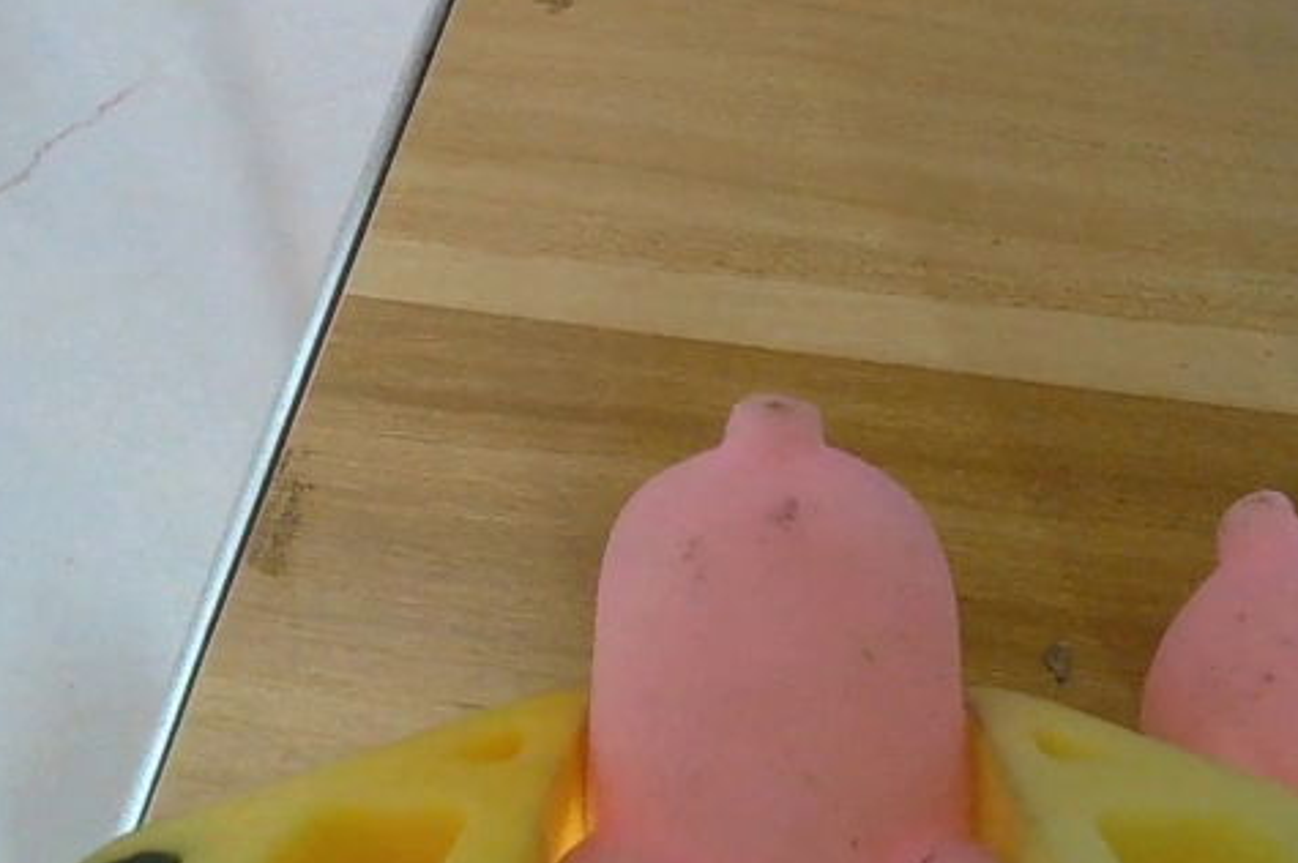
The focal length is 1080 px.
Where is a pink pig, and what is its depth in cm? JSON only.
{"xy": [782, 858], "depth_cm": 7.1}
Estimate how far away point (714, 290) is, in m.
0.125
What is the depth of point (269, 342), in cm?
30.5
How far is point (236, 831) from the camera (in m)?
0.066
